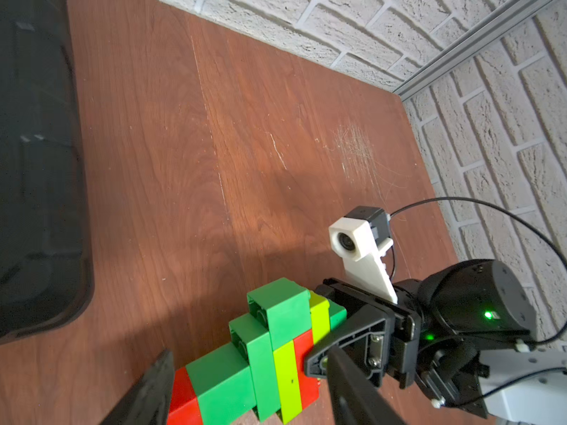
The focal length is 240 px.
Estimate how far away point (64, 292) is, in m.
0.124
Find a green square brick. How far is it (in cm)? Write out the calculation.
Pixel: (219, 372)
Opposite edges: (195, 394), (251, 376)
Apparent size = √((251 - 195)² + (394 - 376)²) = 59 px
Physical size ≈ 3.7 cm
Depth = focal length × physical size / apparent size = 240 × 3.7 / 59 = 15.1 cm
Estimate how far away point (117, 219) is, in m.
0.209
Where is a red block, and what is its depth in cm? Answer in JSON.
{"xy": [183, 408], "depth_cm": 14.2}
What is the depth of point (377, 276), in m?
0.219
